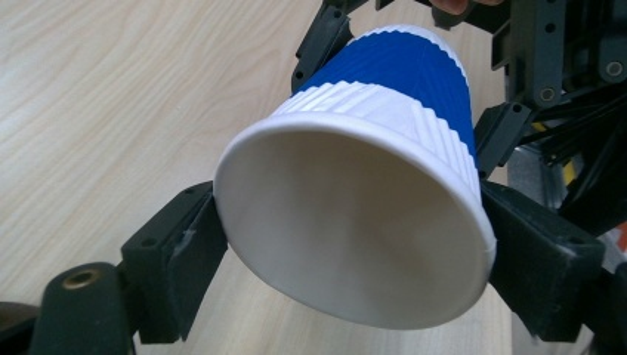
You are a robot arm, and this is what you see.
- distance from camera to the surface at <104, 179>?
- 0.206 m
- depth from camera for the surface at <221, 222>
- 0.092 m
- For this image, determine the depth of the surface at <365, 136>.
- 0.060 m
